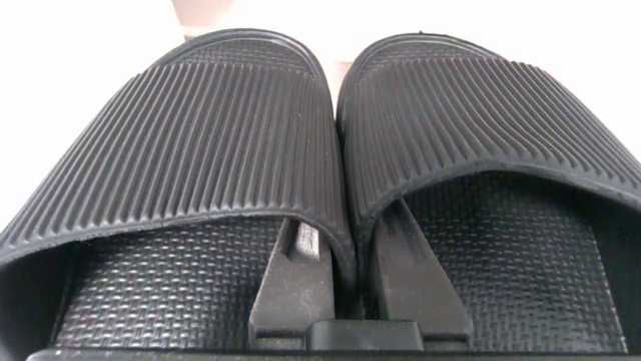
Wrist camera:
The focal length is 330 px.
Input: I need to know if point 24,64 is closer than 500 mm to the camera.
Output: Yes.
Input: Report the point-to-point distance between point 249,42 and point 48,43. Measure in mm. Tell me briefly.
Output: Somewhere around 216 mm.
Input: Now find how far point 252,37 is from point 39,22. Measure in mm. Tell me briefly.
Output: It's about 203 mm.
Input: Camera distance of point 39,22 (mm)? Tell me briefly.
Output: 234 mm.
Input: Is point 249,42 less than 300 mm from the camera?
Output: Yes.
